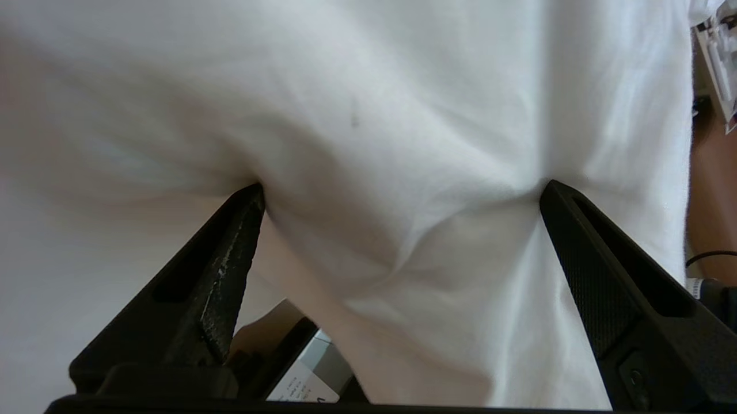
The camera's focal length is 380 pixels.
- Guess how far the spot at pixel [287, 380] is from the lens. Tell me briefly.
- 49.8 cm, roughly.
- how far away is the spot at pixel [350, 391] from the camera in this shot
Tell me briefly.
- About 54.8 cm from the camera.
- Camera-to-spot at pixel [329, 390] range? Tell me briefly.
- 53.3 cm.
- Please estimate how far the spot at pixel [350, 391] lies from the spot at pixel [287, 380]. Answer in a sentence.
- The distance is about 10.4 cm.
